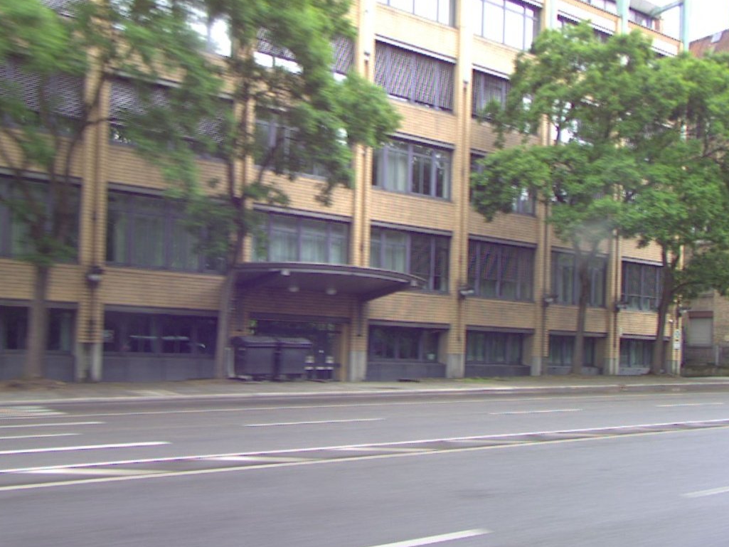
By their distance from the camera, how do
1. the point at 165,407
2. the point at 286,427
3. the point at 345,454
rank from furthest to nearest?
the point at 165,407
the point at 286,427
the point at 345,454

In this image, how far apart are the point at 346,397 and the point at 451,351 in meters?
17.3

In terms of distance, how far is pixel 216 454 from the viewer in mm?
8017

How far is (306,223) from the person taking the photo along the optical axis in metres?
30.6

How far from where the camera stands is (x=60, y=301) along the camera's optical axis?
23319 mm

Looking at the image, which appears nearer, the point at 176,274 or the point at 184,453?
the point at 184,453

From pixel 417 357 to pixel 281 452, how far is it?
2594 centimetres

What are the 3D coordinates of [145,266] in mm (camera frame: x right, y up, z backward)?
(-8148, 304, -25311)

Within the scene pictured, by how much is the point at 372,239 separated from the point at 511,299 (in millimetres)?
8779

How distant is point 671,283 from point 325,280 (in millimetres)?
17856

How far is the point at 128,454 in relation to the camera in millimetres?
7702

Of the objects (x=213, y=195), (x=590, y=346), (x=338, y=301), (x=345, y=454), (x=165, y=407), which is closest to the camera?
(x=345, y=454)

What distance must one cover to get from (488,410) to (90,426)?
8.10 meters

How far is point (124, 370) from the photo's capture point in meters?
24.7

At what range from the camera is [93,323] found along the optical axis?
23.8 metres

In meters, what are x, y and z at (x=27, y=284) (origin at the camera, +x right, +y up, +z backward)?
(-11.47, -0.31, -22.58)

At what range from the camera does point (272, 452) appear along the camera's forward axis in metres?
8.32

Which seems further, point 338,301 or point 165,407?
point 338,301

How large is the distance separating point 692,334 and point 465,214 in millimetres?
23609

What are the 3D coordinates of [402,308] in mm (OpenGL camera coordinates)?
(1652, -1559, -32694)

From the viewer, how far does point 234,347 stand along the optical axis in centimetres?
2233

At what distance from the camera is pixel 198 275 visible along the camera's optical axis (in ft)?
87.2

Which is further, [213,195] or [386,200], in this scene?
[386,200]
